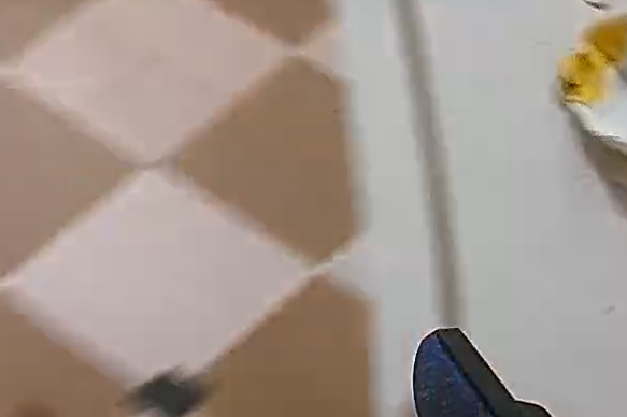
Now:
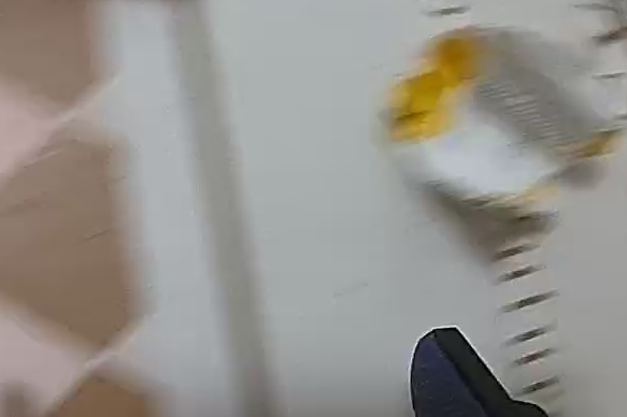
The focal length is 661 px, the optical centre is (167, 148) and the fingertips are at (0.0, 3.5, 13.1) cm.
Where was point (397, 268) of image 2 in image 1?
[563, 210]
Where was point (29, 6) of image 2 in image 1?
out of view
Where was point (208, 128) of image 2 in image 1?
[418, 76]
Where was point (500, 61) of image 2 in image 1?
out of view
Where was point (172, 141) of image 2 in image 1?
[387, 83]
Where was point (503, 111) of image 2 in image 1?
out of view
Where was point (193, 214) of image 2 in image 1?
[405, 147]
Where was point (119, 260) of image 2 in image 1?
[343, 180]
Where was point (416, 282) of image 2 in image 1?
[577, 224]
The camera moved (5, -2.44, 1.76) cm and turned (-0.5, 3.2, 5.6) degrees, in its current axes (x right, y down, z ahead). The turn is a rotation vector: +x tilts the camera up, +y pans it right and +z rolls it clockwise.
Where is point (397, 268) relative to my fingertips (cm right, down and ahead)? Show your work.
Match in image 1: (563, 210)
Lens distortion: too large to triangulate
Depth by eye ≈ 16.0 cm
Right of the camera ≈ 5.9 cm
Down from the camera ≈ 3.1 cm
From the fingertips = (right, down, depth) − fingertips = (5.9, 3.1, 16.0) − (0.0, 3.5, 13.1) = (5.9, -0.4, 2.9) cm
Between the fingers? no
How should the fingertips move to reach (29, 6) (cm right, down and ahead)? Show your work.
Match in image 1: out of view, so can't triangulate
Depth by eye ≈ 17.8 cm
Right of the camera = (x − centre x) × depth ÷ focal length = (29 − 167) × 17.8 ÷ 661 = -3.7 cm
Down from the camera = (y − centre y) × depth ÷ focal length = (6 − 148) × 17.8 ÷ 661 = -3.8 cm
From the fingertips = (right, down, depth) − fingertips = (-3.7, -3.8, 17.8) − (0.0, 3.5, 13.1) = (-3.7, -7.3, 4.7) cm
Between the fingers? no
